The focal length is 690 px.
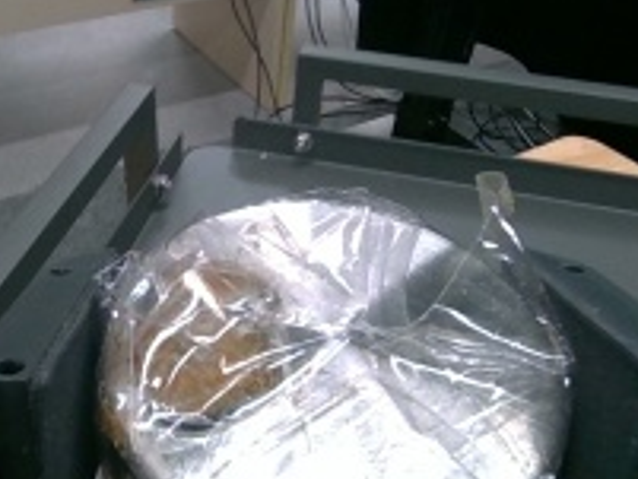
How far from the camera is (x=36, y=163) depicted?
1670mm

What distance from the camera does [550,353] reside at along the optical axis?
3.23 inches

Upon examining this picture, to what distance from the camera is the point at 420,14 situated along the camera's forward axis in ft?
5.02

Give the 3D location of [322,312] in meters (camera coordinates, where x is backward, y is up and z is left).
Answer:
(-0.082, -0.009, 0.000)

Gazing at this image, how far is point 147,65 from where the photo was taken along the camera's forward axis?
214.8cm

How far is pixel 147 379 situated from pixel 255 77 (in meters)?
1.97

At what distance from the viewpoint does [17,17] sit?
4.659ft

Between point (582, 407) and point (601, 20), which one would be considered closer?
point (582, 407)

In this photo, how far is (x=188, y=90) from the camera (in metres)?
2.05

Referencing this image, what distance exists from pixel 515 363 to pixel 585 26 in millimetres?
1295

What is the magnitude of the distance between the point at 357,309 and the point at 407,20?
61.42 inches

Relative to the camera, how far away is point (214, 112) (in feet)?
6.45

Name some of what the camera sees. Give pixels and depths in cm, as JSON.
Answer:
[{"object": "jar", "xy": [334, 401], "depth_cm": 7.4}]

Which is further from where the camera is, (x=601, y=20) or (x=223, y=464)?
(x=601, y=20)

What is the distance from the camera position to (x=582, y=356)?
8.4 cm

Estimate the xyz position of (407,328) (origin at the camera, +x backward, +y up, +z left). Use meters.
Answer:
(-0.081, -0.010, -0.010)

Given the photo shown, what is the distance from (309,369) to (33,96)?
2062 millimetres
